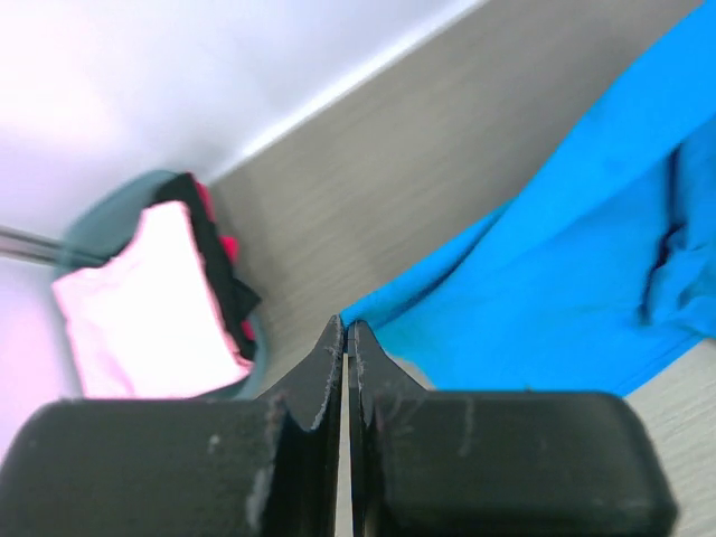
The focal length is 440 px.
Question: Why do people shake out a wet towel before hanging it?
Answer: To reduce wrinkles and help drying

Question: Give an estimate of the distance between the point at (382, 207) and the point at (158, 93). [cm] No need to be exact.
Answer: 30

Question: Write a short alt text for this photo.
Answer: A gripper holds bright blue fabric near a container of cloth items.

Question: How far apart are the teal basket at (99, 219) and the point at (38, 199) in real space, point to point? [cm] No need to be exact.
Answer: 8

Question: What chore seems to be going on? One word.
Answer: Laundry

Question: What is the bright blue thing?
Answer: It is a piece of fabric, possibly a garment.

